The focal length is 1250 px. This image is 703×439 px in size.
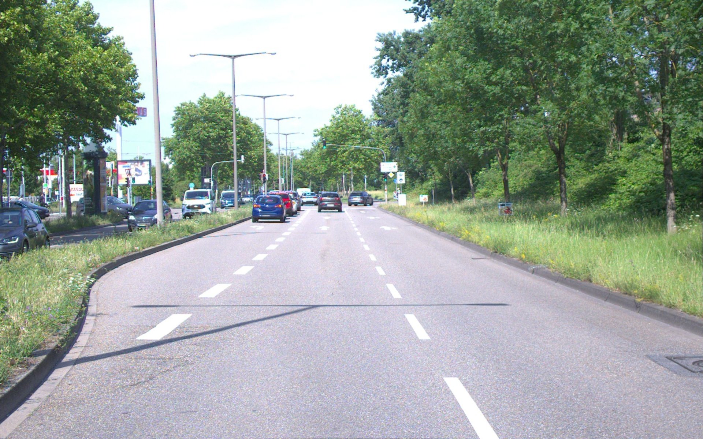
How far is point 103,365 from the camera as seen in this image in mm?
11374

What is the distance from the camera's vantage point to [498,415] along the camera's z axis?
878 centimetres

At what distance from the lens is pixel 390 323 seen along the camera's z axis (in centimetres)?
1526

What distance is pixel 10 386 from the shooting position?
29.3ft

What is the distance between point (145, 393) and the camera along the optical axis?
9763mm

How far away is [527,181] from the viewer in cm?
7532

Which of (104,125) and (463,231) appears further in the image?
(104,125)

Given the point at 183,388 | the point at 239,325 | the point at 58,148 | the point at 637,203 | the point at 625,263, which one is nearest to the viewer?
the point at 183,388

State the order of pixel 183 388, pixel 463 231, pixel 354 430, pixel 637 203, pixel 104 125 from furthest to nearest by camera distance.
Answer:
pixel 104 125 → pixel 463 231 → pixel 637 203 → pixel 183 388 → pixel 354 430

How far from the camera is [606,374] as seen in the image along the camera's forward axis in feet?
35.9

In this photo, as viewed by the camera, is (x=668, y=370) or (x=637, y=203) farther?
(x=637, y=203)

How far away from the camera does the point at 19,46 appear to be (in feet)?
135

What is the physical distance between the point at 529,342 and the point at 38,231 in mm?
19576

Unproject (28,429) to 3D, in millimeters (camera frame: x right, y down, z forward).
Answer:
(-2096, 1396, 8209)

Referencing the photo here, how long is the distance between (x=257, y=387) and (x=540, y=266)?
54.4 feet

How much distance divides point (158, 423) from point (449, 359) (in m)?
4.11

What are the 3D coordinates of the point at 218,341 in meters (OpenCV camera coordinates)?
(-1.37, 1.33, 13.20)

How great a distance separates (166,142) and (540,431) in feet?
117

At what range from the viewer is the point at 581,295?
1998cm

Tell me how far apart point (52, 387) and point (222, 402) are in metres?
1.58

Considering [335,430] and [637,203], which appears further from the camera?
[637,203]

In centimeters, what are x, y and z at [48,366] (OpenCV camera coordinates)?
(-248, 124, 1034)

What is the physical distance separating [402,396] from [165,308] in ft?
26.5
